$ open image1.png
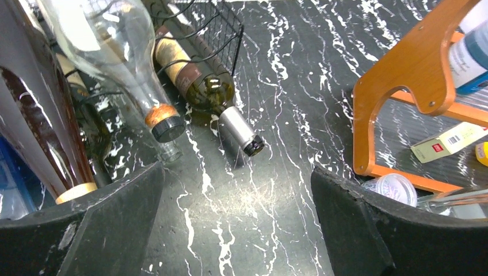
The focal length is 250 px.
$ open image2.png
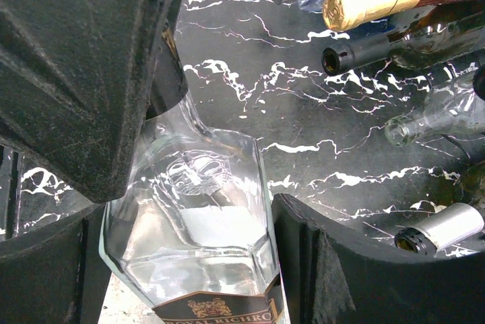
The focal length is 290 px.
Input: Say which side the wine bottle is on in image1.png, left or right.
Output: Left.
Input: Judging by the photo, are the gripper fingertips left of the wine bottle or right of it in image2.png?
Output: Left.
